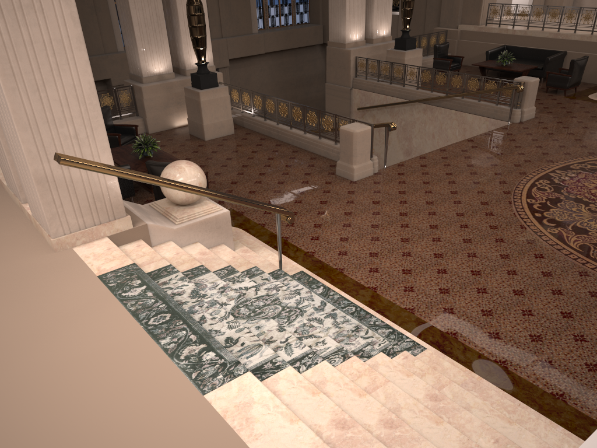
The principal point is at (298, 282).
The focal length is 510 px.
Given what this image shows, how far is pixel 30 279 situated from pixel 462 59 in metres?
14.1

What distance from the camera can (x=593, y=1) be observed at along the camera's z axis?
17933 millimetres

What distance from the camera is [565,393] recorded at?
4287mm

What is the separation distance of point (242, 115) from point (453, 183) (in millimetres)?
5210

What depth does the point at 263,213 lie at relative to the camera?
24.6ft

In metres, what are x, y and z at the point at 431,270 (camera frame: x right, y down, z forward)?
(1.55, -0.14, 5.99)

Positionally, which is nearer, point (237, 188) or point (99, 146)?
point (99, 146)

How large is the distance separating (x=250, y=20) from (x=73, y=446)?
19.3 m

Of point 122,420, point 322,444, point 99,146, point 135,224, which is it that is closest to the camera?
point 322,444

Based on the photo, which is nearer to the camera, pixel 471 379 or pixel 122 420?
pixel 122 420

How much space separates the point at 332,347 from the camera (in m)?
3.99

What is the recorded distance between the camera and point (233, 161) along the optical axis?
9.43 meters

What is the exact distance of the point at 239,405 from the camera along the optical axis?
2995 mm

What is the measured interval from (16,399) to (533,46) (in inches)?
625

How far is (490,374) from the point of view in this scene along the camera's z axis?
451 centimetres

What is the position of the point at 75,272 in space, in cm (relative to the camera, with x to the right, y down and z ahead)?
(-189, -9, 435)

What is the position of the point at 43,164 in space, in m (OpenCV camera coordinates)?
(-2.15, -1.00, 4.32)

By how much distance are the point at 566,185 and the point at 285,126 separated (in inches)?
206

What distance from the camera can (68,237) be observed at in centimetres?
468

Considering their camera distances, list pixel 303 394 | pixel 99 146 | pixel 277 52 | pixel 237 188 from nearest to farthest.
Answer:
pixel 303 394 < pixel 99 146 < pixel 237 188 < pixel 277 52

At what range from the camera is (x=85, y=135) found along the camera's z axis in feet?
14.5

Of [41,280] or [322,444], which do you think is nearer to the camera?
[322,444]

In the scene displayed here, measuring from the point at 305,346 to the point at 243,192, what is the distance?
4822mm
